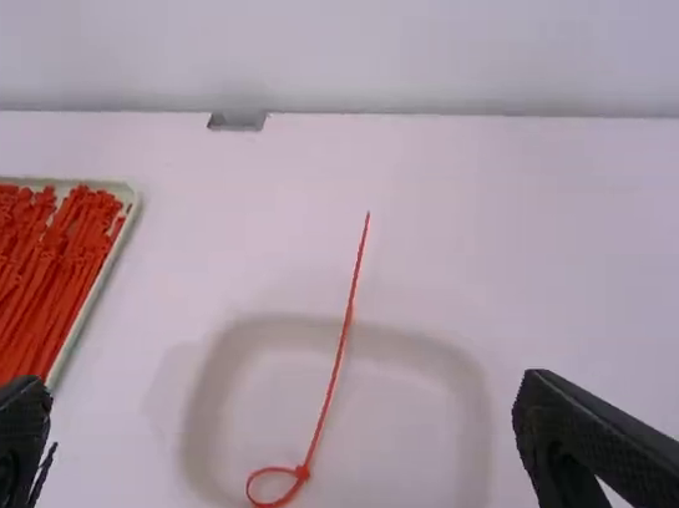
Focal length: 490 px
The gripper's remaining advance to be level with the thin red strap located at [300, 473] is 13 centimetres.
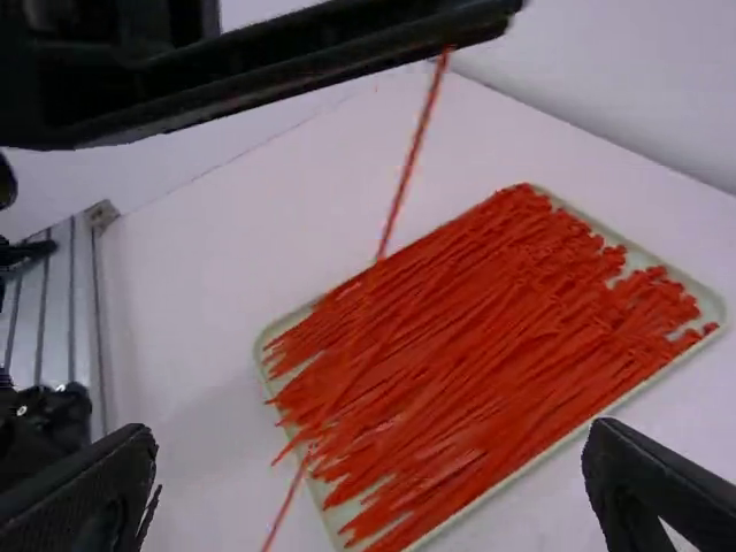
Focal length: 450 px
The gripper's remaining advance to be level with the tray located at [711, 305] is 26 centimetres.
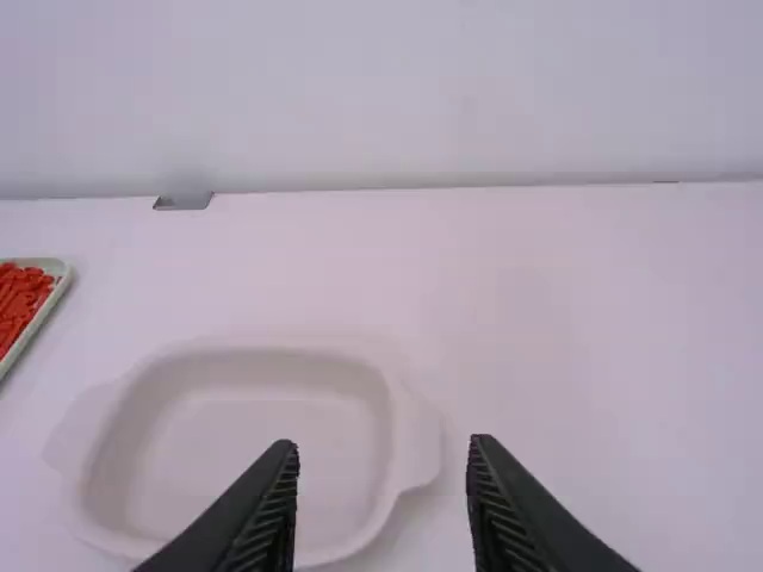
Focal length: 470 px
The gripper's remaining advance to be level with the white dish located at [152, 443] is 17 centimetres.
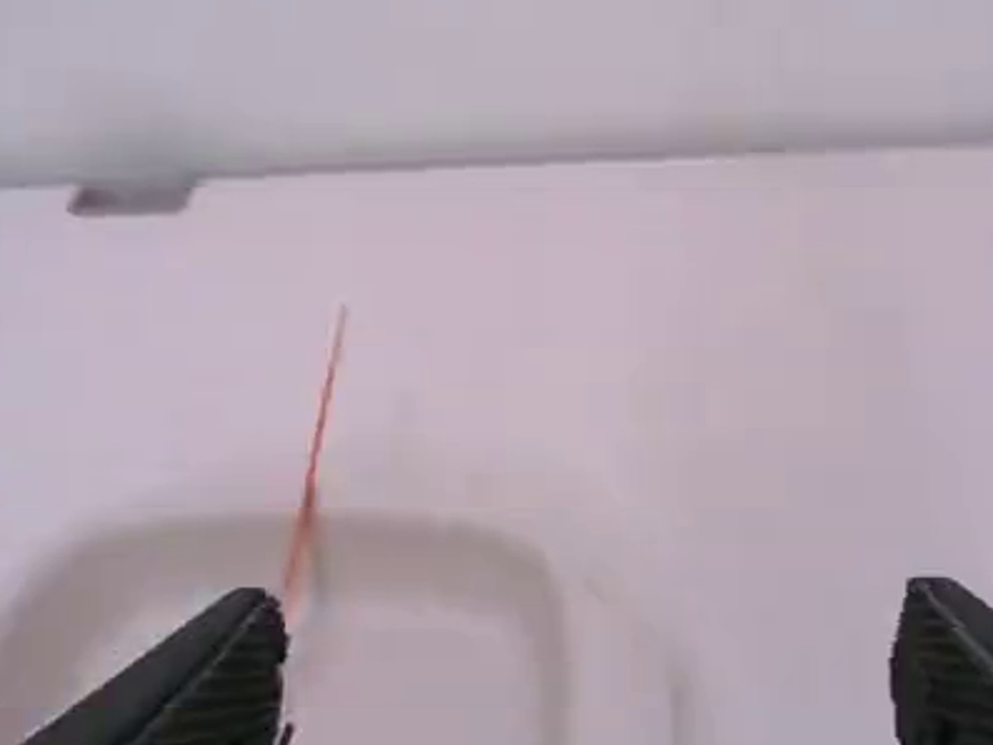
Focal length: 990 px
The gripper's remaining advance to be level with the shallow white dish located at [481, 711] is 15 centimetres.
